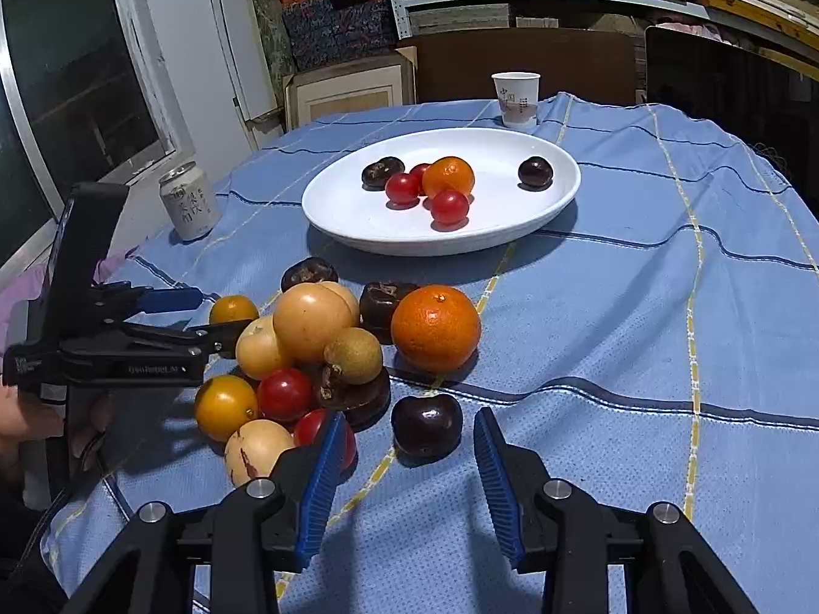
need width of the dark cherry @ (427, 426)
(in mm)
My estimate is 31 millimeters.

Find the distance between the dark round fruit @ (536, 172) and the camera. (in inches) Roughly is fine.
I'd say 12 inches.

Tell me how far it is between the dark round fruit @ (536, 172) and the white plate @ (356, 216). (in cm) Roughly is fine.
Close to 17 centimeters.

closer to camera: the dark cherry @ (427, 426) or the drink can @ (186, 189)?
The dark cherry is closest.

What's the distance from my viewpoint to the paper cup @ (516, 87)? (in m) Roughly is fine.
The paper cup @ (516, 87) sits about 0.45 meters away.

